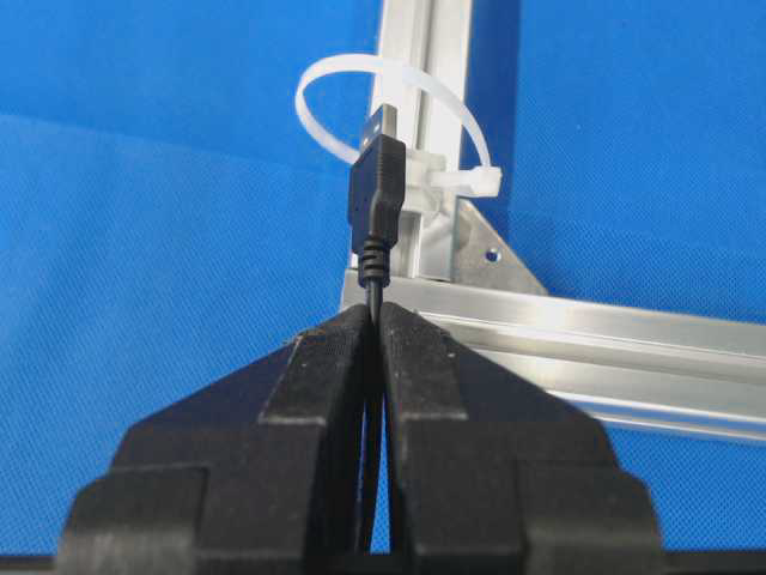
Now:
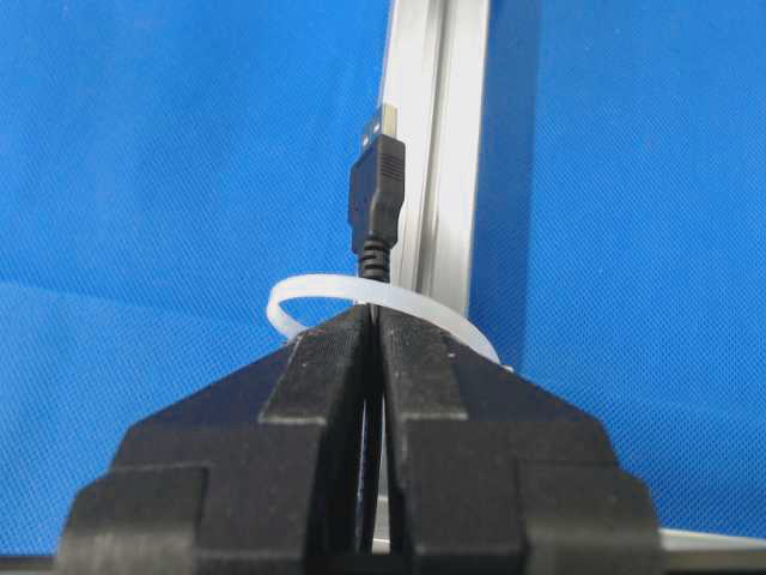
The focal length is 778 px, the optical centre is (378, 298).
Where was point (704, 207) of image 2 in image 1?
[667, 78]
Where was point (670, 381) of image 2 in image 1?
[636, 216]
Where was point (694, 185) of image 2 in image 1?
[659, 60]
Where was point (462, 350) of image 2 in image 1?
on the gripper
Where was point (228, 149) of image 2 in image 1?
[253, 24]
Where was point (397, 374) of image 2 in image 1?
on the gripper
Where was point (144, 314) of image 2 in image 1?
[182, 154]
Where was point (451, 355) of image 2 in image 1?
on the gripper
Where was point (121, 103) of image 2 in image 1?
out of view
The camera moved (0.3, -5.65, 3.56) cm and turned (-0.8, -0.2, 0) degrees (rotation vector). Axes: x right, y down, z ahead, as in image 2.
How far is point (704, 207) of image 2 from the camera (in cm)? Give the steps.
In image 1: (667, 78)
Lens distortion: small
Without the rotation = (667, 78) rotated by (0.8, 0.2, 0) degrees = (671, 66)
Disparity in y = 66 - 207 = -141 px
Pixels from centre = 66 - 298 = -232 px
Depth = (focal length * move down - pixels from centre * move ahead) / disparity = (778 * (-5.65) - (-232) * 3.56) / (-141) = (-4395.7 - (-825.92)) / (-141) = -3569.78 / (-141) = 25.3 cm
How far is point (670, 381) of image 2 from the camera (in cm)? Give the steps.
In image 1: (636, 216)
Lens distortion: small
Without the rotation = (636, 216) rotated by (0.8, 0.2, 0) degrees = (639, 205)
Disparity in y = 205 - 381 = -176 px
Pixels from centre = 205 - 298 = -93 px
Depth = (focal length * move down - pixels from centre * move ahead) / disparity = (778 * (-5.65) - (-93) * 3.56) / (-176) = (-4395.7 - (-331.08)) / (-176) = -4064.62 / (-176) = 23.1 cm
